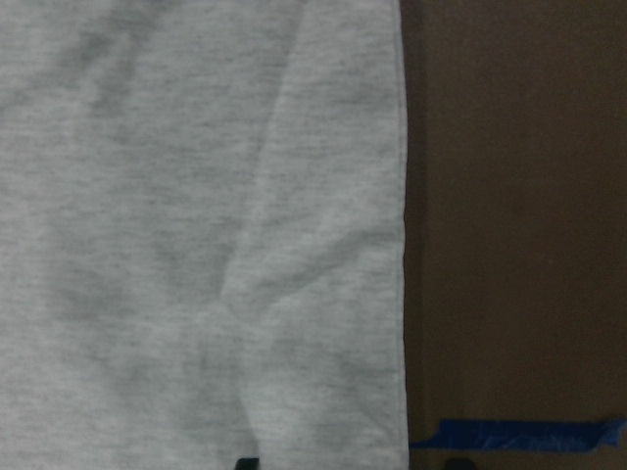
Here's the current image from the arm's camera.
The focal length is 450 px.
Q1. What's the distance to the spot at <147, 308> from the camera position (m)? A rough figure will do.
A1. Approximately 0.14 metres.

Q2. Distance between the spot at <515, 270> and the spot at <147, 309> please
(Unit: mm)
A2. 116 millimetres

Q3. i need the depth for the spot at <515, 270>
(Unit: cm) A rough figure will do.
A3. The spot at <515, 270> sits about 14 centimetres away.

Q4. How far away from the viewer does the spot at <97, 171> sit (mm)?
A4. I'd estimate 142 millimetres.

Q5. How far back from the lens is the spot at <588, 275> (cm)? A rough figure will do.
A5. About 14 centimetres.

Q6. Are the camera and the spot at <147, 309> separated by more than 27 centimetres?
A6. Nope

